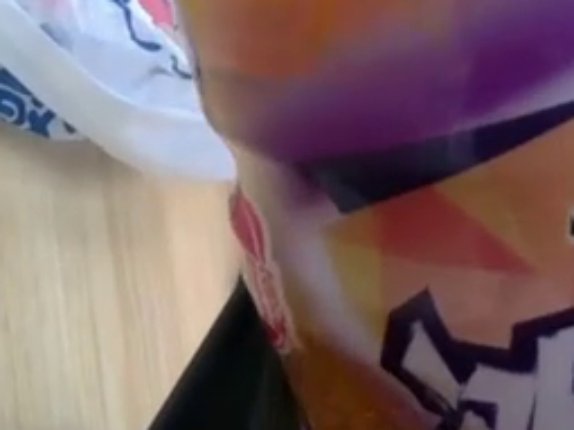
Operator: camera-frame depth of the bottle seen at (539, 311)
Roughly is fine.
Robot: Approximately 64mm
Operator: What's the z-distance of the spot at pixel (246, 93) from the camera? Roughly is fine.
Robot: Approximately 67mm
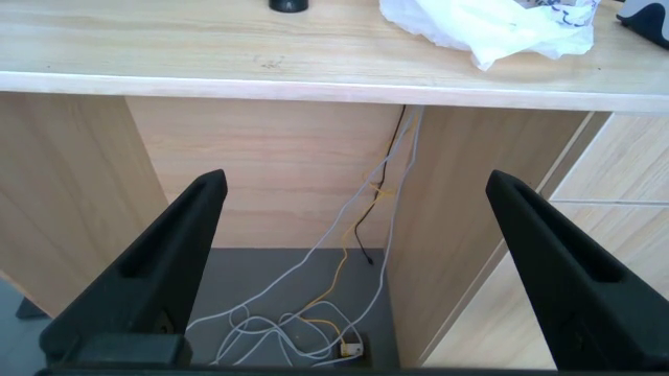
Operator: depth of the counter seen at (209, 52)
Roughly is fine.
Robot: Approximately 348mm
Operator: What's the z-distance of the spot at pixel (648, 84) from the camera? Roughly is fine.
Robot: Approximately 354mm
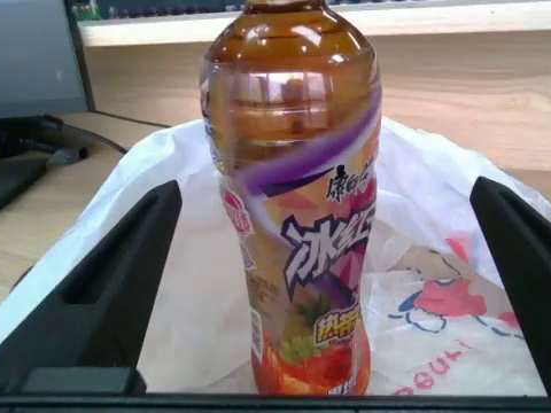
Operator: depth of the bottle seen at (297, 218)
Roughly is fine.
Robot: Approximately 125mm
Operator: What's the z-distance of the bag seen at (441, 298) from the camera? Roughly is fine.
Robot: Approximately 266mm
